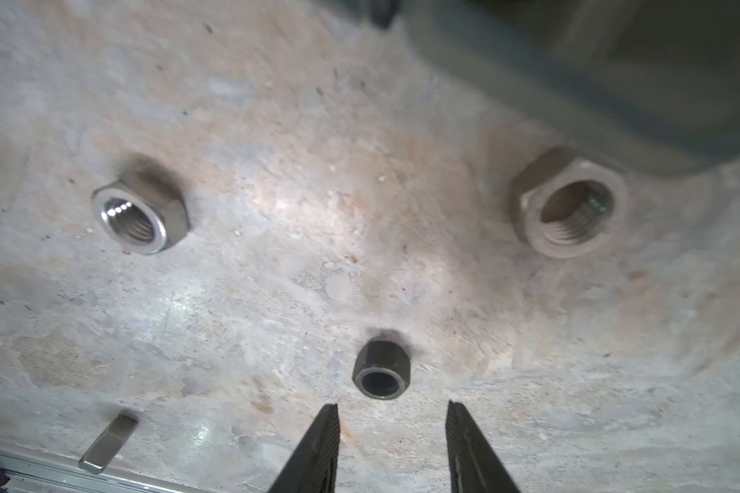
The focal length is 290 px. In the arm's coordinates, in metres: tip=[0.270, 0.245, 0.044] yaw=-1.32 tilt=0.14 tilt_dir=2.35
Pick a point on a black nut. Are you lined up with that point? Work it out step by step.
Black nut: pixel (379, 374)
Going straight down, the gripper lands at: (394, 369)
Error right in the image ≈ -0.007 m
Error up in the image ≈ -0.006 m
Image right, in the arm's axes = (cos(yaw), sin(yaw)) = (cos(-1.32), sin(-1.32)) = (0.248, -0.969)
Image up, in the arm's axes = (-sin(yaw), cos(yaw)) = (0.969, 0.248)
Move = error right × image right + error up × image up = -0.007 × (0.248, -0.969) + (-0.006) × (0.969, 0.248) = (-0.008, 0.005) m
New position = tip + move = (0.270, 0.245) + (-0.008, 0.005) = (0.262, 0.250) m
Distance to move = √((-0.008)² + 0.005²) = 0.009 m
Lined up (within 0.02 m)? 0.009 < 0.02, so yes
